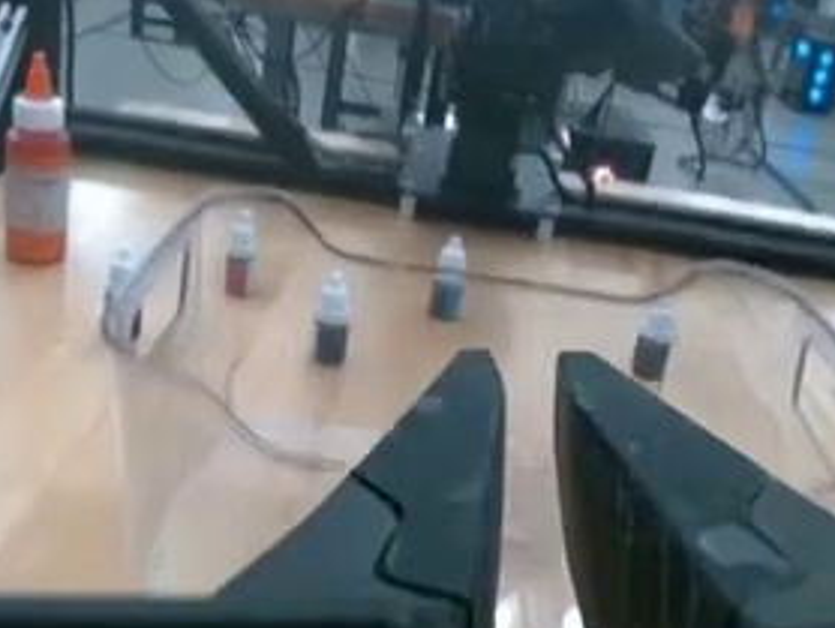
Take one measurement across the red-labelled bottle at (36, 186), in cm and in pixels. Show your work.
Physical size: about 11.7 cm
Endpoints: (33, 262), (42, 58)
Size in pixels = sqrt((42 - 33)^2 + (262 - 58)^2) = 204 px
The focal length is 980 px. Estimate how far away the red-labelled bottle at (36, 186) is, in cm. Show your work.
Distance = focal length * physical size / size in pixels = 980 * 11.7 / 204 = 56.2 cm
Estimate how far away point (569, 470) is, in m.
0.094
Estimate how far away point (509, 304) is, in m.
0.627
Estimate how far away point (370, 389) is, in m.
0.498
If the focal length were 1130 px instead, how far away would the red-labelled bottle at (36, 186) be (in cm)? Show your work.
Distance = focal length * physical size / size in pixels = 1130 * 11.7 / 204 = 64.8 cm
